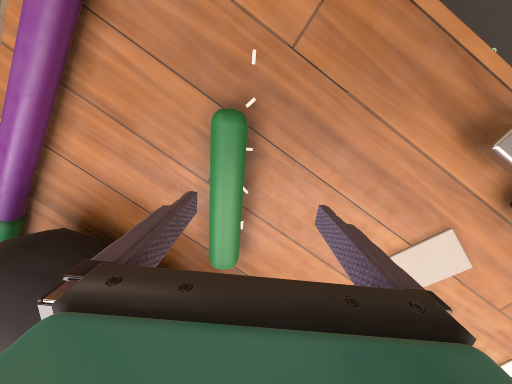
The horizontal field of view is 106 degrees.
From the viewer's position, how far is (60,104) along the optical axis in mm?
351

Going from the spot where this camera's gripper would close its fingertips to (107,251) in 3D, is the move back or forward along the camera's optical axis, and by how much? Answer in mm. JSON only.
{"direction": "back", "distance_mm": 113}

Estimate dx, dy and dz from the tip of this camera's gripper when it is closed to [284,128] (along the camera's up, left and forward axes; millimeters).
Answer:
(125, -47, 119)

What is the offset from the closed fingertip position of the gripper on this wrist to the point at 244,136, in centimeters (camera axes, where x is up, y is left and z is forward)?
(10.5, 2.0, 9.5)

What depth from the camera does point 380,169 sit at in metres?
0.331

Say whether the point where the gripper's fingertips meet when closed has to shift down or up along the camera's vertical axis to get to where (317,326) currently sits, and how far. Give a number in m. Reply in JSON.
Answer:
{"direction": "down", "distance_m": 0.022}

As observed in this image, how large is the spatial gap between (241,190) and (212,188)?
0.049 metres

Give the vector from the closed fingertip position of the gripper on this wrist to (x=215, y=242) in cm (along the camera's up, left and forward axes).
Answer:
(-7.4, 7.5, 14.2)

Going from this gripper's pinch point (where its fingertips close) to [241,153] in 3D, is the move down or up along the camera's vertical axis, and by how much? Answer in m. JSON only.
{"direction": "up", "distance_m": 0.079}

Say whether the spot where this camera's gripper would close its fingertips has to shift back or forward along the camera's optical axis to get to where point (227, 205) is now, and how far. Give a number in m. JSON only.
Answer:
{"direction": "forward", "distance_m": 0.119}

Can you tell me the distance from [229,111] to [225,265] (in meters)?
0.272

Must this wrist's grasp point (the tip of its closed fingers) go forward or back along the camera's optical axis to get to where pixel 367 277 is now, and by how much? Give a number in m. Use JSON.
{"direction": "back", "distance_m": 0.094}

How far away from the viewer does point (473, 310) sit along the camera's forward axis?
0.399 metres

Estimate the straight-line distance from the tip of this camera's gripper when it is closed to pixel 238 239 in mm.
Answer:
175

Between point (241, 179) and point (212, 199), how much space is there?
0.060 metres

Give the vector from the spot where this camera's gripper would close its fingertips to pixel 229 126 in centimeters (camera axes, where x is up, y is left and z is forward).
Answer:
(11.5, 4.1, 7.8)

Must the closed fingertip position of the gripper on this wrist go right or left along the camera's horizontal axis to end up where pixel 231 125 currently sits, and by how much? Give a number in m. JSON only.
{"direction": "left", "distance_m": 0.038}

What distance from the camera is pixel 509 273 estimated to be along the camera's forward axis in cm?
36.6

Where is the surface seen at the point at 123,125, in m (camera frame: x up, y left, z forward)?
(0.121, 0.242, 0.352)

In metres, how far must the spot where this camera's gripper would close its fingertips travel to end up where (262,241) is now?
0.208
